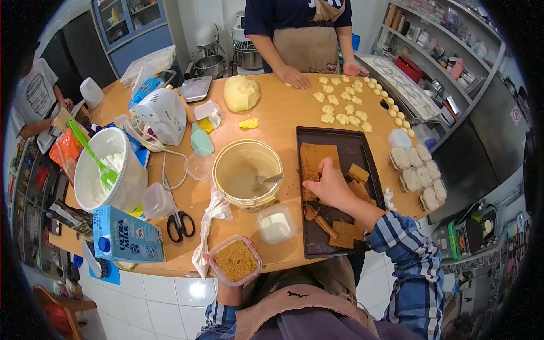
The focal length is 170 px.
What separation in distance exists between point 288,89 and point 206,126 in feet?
1.13

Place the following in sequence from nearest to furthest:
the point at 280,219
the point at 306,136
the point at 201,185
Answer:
the point at 280,219
the point at 201,185
the point at 306,136

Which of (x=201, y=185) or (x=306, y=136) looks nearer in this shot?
(x=201, y=185)

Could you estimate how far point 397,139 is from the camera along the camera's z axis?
1.619 ft

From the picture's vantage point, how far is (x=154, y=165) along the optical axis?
45.5cm

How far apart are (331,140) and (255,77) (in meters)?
0.42

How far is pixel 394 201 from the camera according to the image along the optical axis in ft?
1.39

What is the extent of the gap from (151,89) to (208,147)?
17.26 inches

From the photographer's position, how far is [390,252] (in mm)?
251

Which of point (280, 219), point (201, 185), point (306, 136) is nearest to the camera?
point (280, 219)

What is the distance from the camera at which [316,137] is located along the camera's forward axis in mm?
503

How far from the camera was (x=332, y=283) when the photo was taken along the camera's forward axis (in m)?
0.45

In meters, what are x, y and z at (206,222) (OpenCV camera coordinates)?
(-0.155, 0.121, 0.379)

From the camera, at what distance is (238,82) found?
1.884ft

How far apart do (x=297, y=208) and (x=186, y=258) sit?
0.30 meters

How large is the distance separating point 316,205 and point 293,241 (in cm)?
10.5

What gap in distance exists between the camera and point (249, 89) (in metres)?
0.56

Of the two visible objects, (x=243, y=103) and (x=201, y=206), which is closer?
(x=201, y=206)

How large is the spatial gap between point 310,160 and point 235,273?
307 mm

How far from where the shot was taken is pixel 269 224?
386mm

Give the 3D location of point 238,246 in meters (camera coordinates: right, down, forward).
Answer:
(-0.058, 0.130, 0.276)

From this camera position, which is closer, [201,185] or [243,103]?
[201,185]

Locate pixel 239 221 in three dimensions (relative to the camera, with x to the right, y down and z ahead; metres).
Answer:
(-0.077, 0.117, 0.391)
